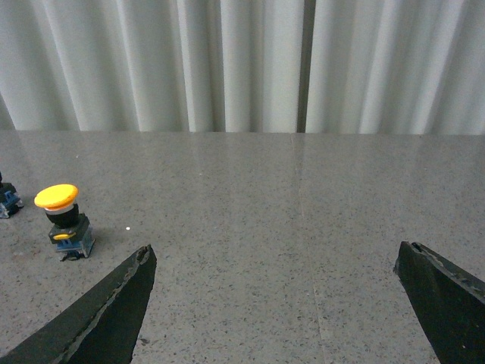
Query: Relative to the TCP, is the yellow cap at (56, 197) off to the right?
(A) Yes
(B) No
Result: B
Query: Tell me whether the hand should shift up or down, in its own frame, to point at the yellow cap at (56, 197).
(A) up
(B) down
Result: B
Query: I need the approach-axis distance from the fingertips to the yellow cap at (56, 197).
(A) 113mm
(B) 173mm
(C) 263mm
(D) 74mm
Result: B
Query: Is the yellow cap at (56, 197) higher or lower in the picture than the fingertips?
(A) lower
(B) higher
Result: B
